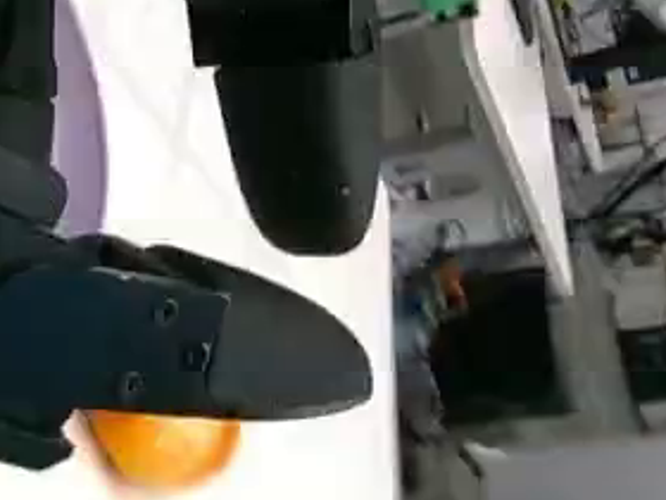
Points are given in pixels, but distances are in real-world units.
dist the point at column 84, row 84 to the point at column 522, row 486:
313 cm.
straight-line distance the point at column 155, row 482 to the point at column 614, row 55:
280 cm.
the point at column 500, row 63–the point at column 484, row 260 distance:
158 cm.
